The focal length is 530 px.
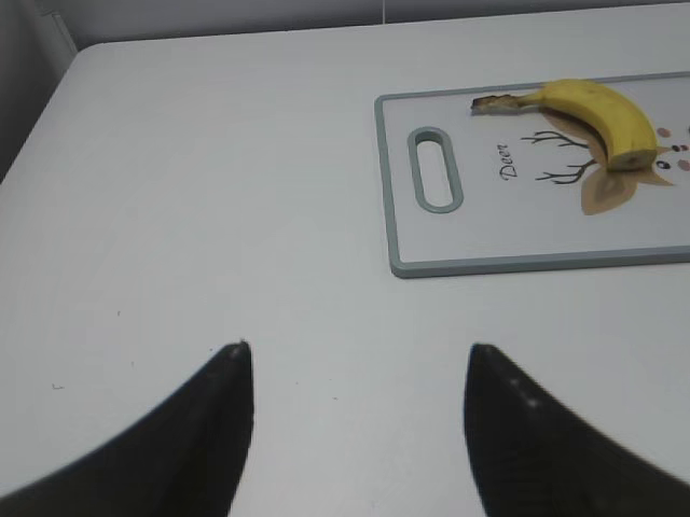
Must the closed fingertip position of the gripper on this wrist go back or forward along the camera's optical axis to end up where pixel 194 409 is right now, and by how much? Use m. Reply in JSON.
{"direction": "back", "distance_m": 0.033}

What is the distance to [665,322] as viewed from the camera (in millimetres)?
367

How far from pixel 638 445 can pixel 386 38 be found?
496 millimetres

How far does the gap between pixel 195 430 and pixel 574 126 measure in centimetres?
49.3

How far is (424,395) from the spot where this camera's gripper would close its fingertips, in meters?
0.238

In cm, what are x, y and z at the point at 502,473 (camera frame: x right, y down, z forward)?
(2.8, 4.2, 9.7)

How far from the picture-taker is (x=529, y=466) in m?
0.085

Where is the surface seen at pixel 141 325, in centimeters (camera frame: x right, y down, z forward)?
(-15.3, 6.2, 39.4)

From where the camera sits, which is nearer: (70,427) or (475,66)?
(70,427)

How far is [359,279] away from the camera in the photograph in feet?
1.334

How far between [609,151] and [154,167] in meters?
0.410

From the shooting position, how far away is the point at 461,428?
32.8cm

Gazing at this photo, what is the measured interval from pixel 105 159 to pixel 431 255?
33.6 cm

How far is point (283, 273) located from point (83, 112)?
32.9 centimetres

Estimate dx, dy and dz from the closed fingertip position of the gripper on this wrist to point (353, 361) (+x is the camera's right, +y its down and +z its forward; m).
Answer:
(0.001, 0.049, 0.243)

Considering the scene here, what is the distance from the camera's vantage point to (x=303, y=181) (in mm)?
482

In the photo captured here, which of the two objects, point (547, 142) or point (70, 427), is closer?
point (70, 427)

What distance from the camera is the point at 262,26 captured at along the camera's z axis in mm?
675

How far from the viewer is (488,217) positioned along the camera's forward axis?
16.93 inches

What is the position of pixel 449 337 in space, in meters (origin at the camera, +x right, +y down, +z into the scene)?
(0.070, 0.067, 0.369)

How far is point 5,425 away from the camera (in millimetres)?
351

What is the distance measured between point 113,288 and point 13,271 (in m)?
0.093

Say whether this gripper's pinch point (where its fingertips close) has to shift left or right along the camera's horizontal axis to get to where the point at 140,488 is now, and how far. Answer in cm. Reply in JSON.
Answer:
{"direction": "left", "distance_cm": 2.7}

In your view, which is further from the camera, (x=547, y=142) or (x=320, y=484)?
(x=547, y=142)

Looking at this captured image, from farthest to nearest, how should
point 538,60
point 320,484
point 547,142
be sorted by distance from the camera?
point 538,60 → point 547,142 → point 320,484

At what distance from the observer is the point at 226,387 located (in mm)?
96

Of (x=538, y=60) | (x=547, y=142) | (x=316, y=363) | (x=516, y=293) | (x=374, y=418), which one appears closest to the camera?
(x=374, y=418)
